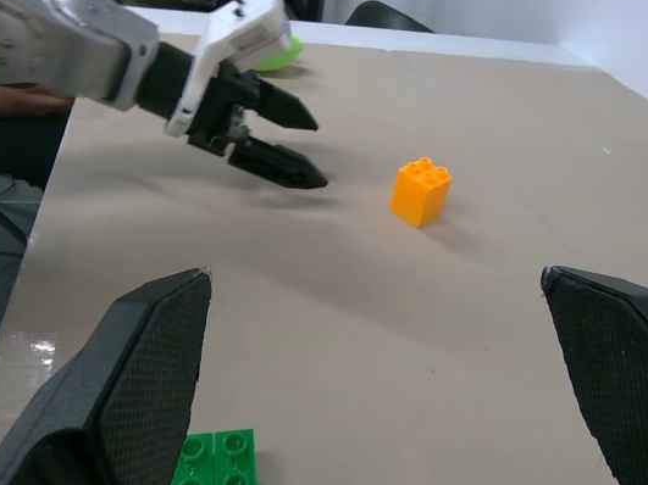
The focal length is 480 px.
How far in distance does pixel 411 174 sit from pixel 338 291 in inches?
4.31

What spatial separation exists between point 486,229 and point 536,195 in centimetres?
8.7

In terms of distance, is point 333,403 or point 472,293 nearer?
point 333,403

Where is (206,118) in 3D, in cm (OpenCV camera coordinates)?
(-7.8, -8.3, 31.9)

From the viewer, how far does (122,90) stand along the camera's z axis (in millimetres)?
300

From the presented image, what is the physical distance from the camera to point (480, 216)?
0.383m

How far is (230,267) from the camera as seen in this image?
301 millimetres

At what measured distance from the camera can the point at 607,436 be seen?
0.078 metres

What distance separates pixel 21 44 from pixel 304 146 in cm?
22.4

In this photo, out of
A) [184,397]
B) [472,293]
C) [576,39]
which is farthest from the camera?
[576,39]

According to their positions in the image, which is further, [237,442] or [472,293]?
[472,293]

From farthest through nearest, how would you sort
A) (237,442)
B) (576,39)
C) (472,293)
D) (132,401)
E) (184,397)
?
1. (576,39)
2. (472,293)
3. (237,442)
4. (184,397)
5. (132,401)

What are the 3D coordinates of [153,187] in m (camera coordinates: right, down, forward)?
(-0.124, -0.041, 0.351)

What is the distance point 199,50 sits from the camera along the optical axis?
0.987 ft

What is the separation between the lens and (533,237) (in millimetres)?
371

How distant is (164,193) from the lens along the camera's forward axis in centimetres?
34.7

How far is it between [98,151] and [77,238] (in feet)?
0.338

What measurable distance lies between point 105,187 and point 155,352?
12.10 inches

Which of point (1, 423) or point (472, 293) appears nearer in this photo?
point (1, 423)

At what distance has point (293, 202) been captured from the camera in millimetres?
361

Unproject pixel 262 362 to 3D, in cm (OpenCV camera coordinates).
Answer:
(-3.1, 6.2, 25.0)

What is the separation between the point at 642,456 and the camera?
70 mm

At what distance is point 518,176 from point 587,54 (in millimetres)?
467
